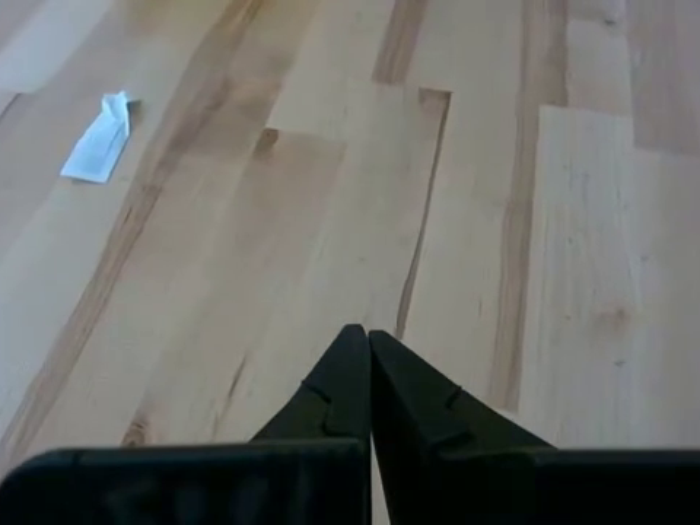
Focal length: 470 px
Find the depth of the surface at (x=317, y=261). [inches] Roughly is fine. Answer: 8
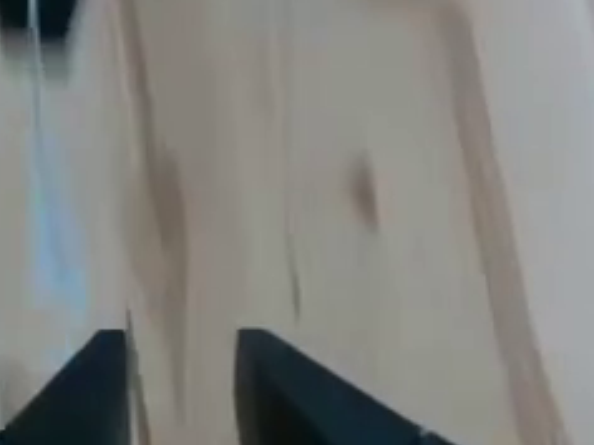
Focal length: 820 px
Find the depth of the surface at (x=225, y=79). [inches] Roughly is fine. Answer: 11
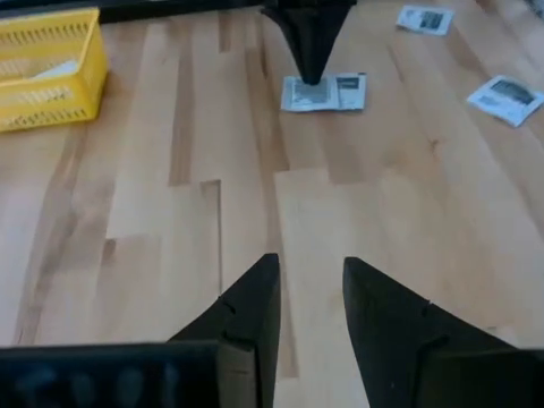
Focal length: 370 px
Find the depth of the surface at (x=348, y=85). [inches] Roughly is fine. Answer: 14
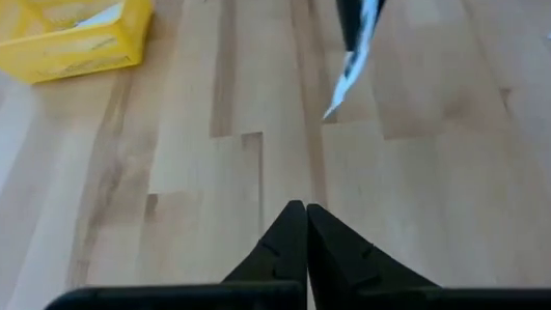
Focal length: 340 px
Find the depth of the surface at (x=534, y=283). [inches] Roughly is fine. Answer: 7
